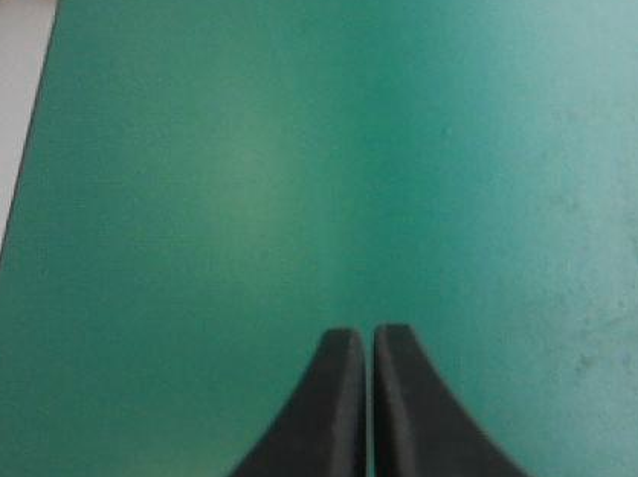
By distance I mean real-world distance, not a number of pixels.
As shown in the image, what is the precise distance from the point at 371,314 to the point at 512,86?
13.5 centimetres

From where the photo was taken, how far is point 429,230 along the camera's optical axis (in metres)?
0.357

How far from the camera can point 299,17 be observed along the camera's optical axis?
16.38 inches

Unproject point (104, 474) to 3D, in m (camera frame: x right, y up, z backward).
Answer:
(-0.096, -0.106, -0.357)

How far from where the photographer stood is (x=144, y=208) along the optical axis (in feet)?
1.309

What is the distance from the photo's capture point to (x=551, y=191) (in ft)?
1.142

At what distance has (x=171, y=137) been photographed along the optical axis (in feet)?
1.345

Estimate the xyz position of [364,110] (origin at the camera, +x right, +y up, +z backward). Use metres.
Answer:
(0.023, 0.067, -0.387)

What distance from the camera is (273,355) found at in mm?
356

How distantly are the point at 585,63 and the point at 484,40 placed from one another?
52 mm

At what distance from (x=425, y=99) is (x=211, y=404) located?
18.1cm

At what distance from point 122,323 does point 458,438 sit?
0.316m

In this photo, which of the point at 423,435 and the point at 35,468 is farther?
the point at 35,468

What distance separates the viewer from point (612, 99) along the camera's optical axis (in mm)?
355

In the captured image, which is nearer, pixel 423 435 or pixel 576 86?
pixel 423 435

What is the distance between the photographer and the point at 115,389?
369mm

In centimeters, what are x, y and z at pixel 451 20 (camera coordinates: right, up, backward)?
(7.0, 11.6, -39.1)

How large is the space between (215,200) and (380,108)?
3.82 inches

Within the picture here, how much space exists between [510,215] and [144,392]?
0.624 feet

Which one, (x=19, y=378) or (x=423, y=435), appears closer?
(x=423, y=435)

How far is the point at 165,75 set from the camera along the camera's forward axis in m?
0.425
